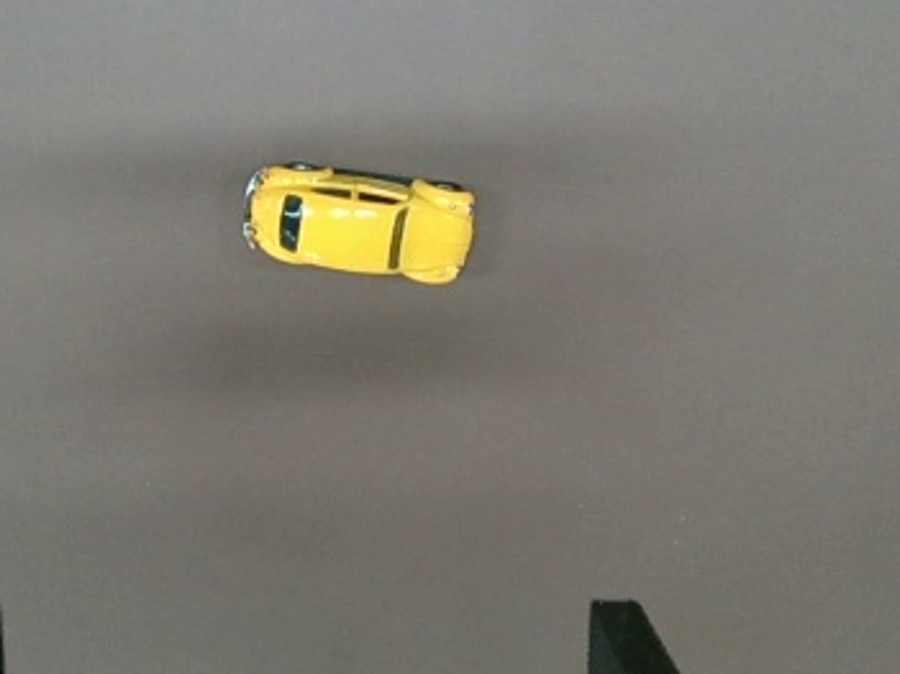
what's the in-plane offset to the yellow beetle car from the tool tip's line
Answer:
0.004m to the right; 0.048m up.
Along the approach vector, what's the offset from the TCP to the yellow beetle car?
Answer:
0.293m.
